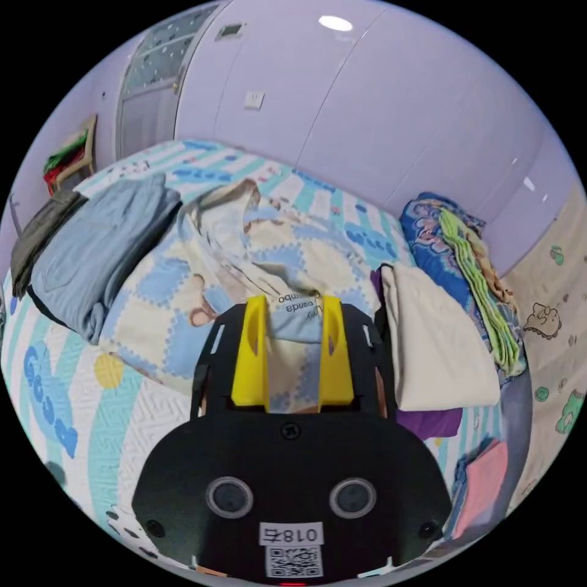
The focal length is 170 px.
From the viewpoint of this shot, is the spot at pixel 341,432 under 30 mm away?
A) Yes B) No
B) No
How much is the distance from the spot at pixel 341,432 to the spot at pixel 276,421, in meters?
0.021 m
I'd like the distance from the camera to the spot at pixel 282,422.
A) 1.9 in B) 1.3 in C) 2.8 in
A) 1.9 in
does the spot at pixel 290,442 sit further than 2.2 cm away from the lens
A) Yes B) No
A) Yes
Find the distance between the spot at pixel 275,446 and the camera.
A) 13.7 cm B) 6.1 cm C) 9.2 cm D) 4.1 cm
D) 4.1 cm
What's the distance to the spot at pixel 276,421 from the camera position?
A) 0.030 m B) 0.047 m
B) 0.047 m
